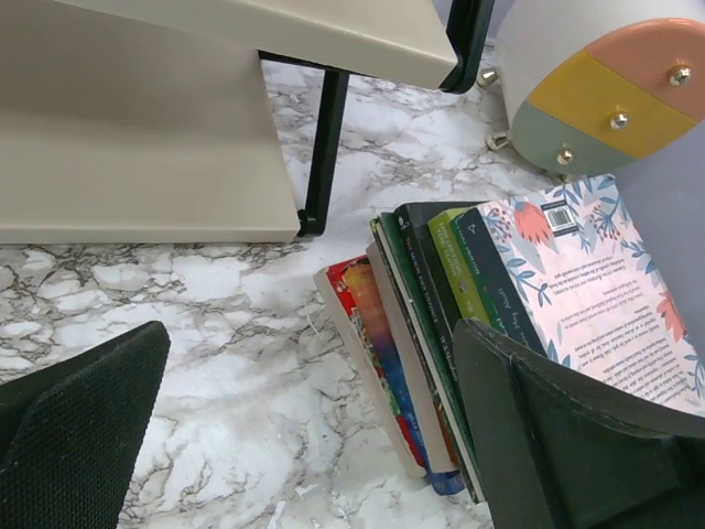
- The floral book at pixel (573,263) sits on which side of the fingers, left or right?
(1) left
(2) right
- (2) right
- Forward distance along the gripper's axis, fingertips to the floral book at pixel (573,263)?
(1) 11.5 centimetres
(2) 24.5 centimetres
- (1) 11.5 centimetres
